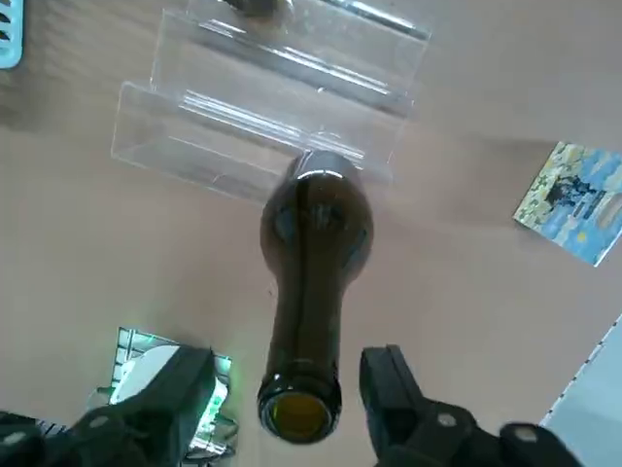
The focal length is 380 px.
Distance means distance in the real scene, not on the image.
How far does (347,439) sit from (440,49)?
67.6cm

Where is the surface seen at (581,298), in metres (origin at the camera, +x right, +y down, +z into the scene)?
(0.425, 0.096, 0.592)

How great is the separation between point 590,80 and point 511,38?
11.9cm

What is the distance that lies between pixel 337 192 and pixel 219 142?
32.4 cm

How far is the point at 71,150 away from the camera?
537 mm

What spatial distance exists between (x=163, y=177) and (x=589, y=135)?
596 millimetres

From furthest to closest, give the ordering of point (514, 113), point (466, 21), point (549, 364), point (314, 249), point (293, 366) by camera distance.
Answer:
point (549, 364)
point (514, 113)
point (466, 21)
point (314, 249)
point (293, 366)

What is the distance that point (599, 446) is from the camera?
1151 millimetres

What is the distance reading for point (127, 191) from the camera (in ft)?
1.820

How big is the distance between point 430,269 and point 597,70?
1.107 feet

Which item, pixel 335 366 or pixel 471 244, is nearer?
pixel 335 366

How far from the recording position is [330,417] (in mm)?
126

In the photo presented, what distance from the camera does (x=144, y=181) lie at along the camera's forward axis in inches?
21.61

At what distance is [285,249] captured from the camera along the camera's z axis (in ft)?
0.714

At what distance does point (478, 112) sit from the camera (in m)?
0.499

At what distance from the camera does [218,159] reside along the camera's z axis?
1.750 feet

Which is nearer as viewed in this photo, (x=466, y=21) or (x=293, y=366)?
(x=293, y=366)

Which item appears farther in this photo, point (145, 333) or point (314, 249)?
point (145, 333)

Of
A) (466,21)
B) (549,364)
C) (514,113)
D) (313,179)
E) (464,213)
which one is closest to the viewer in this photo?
(313,179)

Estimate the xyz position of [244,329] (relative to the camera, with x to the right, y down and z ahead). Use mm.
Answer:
(-117, 155, 633)

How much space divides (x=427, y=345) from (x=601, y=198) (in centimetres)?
33.7

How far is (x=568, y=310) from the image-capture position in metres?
0.600

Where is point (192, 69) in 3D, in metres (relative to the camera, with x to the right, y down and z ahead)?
(-0.160, -0.222, 0.493)
